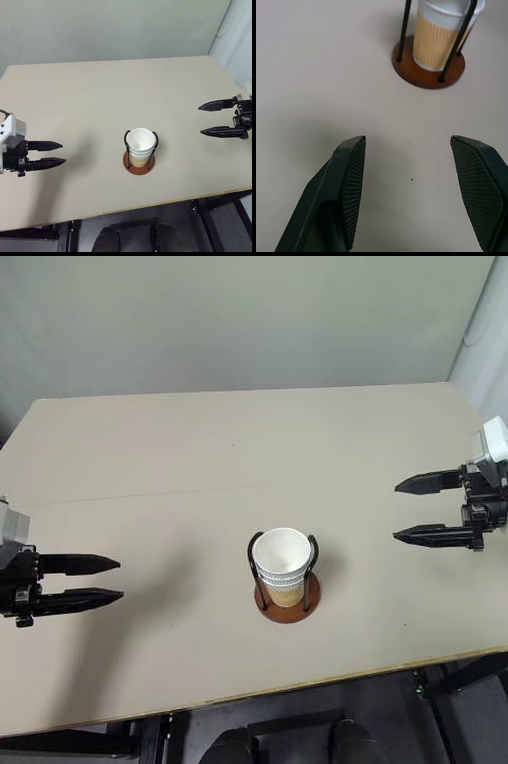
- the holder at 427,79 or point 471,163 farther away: holder at 427,79
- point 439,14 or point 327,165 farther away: point 439,14
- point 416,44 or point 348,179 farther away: point 416,44
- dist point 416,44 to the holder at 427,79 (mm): 44
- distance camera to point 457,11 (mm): 187
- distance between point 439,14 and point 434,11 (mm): 6
